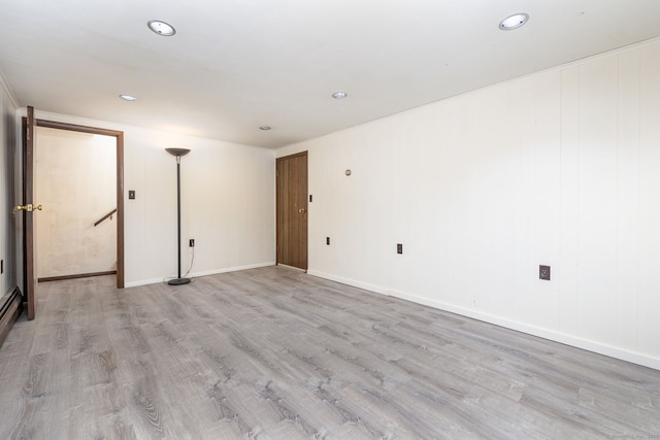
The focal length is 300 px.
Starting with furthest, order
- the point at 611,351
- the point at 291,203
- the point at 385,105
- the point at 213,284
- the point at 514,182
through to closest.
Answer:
the point at 291,203 → the point at 213,284 → the point at 385,105 → the point at 514,182 → the point at 611,351

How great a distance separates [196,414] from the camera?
1.52 m

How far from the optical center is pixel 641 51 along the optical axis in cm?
203

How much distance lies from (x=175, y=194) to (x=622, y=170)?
4938 millimetres

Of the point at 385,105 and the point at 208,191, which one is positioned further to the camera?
the point at 208,191

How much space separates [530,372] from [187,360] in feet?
7.48

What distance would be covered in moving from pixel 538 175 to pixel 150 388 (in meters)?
3.15

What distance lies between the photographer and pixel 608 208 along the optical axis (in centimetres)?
216

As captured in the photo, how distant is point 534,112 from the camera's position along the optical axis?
2.50m

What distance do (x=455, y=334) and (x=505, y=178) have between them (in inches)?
56.2

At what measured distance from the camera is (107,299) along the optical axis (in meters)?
3.51

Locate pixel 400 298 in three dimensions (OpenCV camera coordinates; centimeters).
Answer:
(83, 92, 352)

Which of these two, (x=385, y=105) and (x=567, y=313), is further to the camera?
(x=385, y=105)

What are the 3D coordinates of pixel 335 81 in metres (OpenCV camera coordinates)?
(0.05, -1.22, 2.65)

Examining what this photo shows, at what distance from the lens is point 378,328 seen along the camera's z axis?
105 inches

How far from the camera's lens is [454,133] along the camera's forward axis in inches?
119

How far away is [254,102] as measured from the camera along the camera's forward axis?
316cm

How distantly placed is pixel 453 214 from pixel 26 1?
11.2 ft

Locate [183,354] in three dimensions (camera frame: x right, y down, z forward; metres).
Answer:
(-1.05, 0.96, 2.15)

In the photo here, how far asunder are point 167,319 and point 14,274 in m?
2.08

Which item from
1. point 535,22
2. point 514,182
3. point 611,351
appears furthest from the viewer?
point 514,182

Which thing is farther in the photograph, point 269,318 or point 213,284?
point 213,284

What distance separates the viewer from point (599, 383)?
1.81 metres
